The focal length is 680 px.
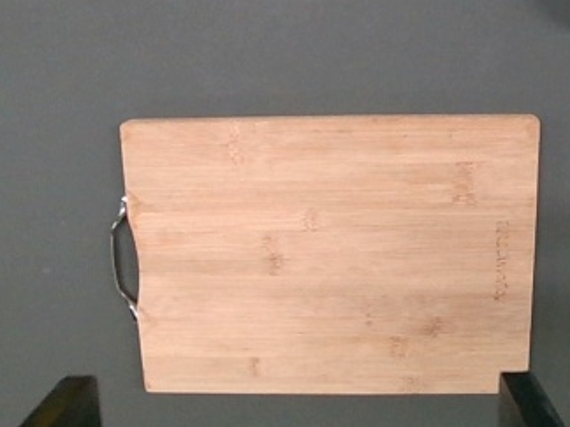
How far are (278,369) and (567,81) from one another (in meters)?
0.339

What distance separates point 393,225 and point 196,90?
0.630 ft

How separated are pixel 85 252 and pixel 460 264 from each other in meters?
0.315

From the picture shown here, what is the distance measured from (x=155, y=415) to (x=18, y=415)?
12.6cm

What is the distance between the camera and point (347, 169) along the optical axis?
54.1 cm

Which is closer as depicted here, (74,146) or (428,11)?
(428,11)

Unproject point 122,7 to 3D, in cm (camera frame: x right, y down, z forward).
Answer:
(-12.7, -16.2, 53.6)

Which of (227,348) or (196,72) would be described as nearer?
(196,72)

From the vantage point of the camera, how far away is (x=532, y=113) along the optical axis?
522 millimetres

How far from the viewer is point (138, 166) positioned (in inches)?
22.02

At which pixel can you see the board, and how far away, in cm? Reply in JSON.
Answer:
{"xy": [329, 252], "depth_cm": 56.3}

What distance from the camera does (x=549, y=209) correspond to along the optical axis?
0.543 meters

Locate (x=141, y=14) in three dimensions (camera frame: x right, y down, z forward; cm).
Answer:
(-11.2, -15.6, 53.5)

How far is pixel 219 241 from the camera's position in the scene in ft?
1.874

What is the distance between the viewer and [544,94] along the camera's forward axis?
0.516 metres

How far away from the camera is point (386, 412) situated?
24.06 inches

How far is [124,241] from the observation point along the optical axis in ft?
1.937

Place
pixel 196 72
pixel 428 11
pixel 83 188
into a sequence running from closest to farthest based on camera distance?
pixel 428 11 → pixel 196 72 → pixel 83 188
